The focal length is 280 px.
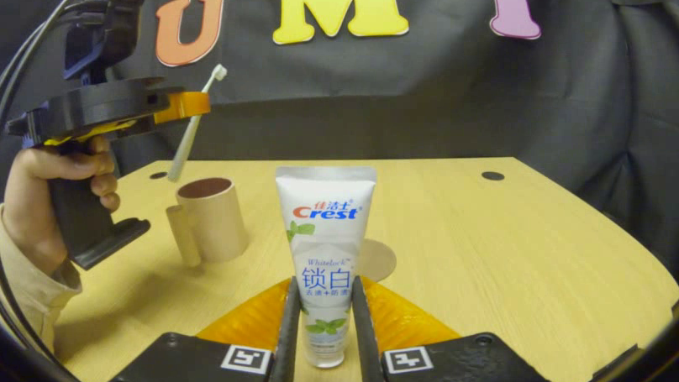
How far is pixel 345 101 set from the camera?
2.120 feet

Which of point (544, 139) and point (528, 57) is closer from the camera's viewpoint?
point (528, 57)

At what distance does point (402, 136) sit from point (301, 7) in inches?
19.47

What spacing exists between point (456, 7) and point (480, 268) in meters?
0.659

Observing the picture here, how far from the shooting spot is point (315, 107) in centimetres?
66.5

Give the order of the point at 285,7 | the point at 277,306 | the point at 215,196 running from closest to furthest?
1. the point at 277,306
2. the point at 215,196
3. the point at 285,7

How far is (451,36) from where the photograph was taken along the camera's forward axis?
1.691 ft

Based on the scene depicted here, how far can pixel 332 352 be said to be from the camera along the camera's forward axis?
153 millimetres

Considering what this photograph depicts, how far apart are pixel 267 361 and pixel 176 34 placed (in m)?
0.995

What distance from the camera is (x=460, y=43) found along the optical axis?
0.518 m

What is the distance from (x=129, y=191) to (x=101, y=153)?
1.766ft

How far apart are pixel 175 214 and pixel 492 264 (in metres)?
0.375

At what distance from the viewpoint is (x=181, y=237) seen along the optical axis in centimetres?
25.9

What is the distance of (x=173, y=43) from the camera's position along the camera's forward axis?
2.094ft

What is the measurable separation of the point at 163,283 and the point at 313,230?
281mm

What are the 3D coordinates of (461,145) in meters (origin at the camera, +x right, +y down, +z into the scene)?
(0.328, -0.130, 0.657)

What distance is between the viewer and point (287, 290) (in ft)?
0.434

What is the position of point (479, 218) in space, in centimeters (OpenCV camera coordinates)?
(22.5, 5.6, 39.2)

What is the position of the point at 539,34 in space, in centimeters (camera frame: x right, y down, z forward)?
(52.7, -43.3, 42.6)

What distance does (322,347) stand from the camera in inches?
5.82

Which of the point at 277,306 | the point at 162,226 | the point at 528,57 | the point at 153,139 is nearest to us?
the point at 277,306

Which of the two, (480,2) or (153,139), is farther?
(153,139)
